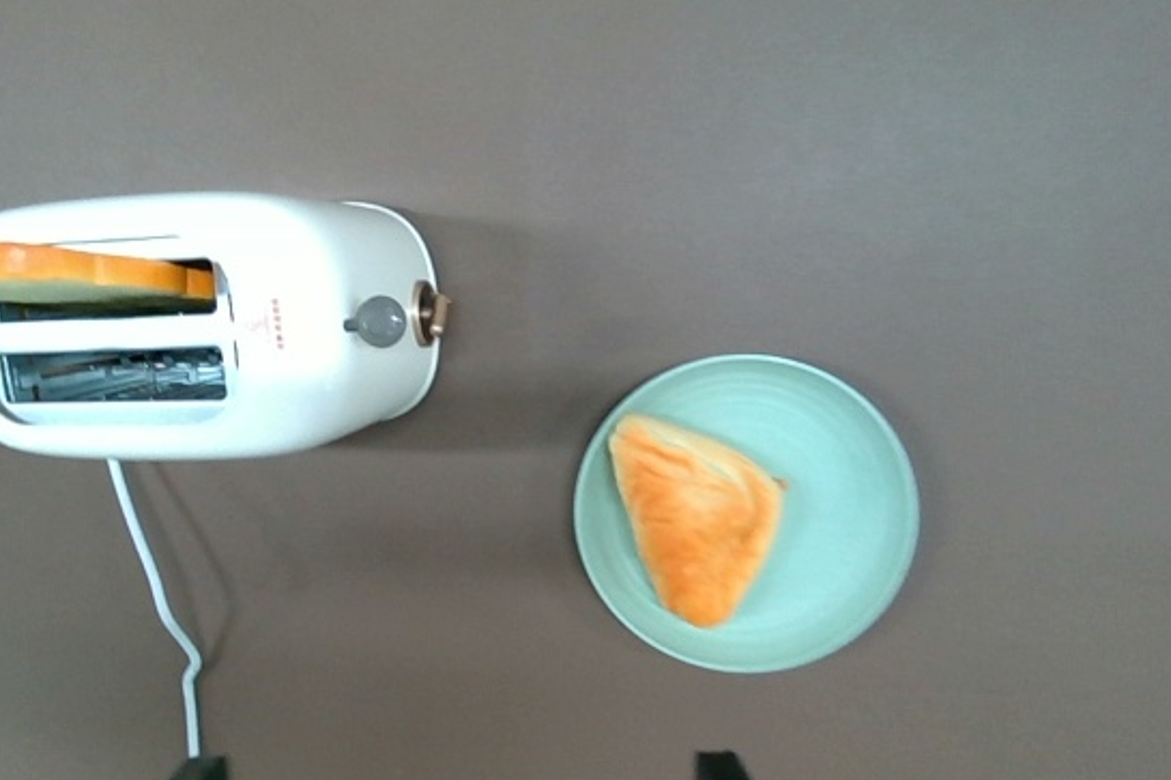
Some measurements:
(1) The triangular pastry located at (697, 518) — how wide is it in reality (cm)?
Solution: 9.9 cm
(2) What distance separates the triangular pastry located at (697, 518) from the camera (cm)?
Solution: 47.9 cm
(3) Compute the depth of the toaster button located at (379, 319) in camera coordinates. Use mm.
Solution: 388 mm
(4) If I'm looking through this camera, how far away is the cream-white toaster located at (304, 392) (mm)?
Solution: 392 mm
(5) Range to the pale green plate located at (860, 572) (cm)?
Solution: 50.1 cm
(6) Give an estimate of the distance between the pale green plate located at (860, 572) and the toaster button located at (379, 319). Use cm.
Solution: 32.3 cm
